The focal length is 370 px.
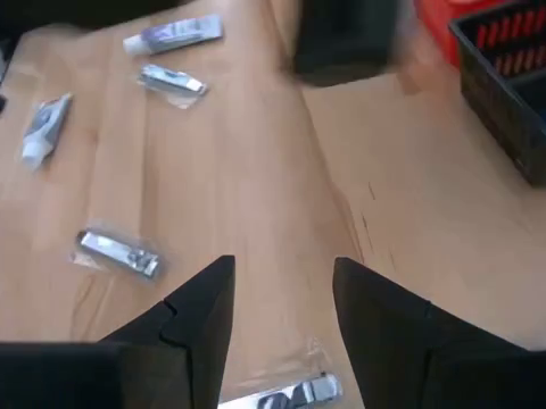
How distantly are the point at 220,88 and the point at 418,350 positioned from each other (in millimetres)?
301

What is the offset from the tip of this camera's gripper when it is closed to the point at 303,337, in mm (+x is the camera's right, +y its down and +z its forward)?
(10, 50, 85)

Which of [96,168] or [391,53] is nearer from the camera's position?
[391,53]

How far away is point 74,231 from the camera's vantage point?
270 mm

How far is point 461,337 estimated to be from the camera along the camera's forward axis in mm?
63

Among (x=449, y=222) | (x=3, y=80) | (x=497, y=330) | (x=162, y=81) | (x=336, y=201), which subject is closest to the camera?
(x=497, y=330)

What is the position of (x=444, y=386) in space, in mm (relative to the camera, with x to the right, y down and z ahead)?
(26, 28, 56)

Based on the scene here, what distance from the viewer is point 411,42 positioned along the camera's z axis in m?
0.306

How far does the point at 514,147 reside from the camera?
20.6 centimetres

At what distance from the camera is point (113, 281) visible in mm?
238

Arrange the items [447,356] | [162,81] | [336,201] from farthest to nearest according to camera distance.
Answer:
[162,81]
[336,201]
[447,356]

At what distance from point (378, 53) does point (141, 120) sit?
25.4 cm

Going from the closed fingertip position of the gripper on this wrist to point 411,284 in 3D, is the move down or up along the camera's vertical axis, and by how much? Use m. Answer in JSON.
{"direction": "down", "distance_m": 0.023}

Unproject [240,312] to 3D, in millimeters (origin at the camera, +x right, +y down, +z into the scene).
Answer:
(-18, 61, 208)

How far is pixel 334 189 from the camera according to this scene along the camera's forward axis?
24.2 centimetres

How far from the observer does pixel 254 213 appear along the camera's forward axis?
0.245 m

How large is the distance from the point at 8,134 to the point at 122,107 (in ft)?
0.424

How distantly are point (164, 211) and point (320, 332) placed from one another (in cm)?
13.7

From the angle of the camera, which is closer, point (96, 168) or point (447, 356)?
point (447, 356)

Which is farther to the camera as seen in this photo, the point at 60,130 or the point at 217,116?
the point at 60,130

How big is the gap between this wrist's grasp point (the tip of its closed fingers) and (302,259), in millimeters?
111

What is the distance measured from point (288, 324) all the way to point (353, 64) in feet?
0.439

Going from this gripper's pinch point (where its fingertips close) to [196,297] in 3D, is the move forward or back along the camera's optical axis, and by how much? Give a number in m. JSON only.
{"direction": "back", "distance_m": 0.033}

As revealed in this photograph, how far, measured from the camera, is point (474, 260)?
0.198m

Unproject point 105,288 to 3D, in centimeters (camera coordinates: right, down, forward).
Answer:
(-10.9, 5.4, 23.6)

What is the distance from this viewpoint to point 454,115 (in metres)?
0.255

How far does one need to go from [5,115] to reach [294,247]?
0.360m
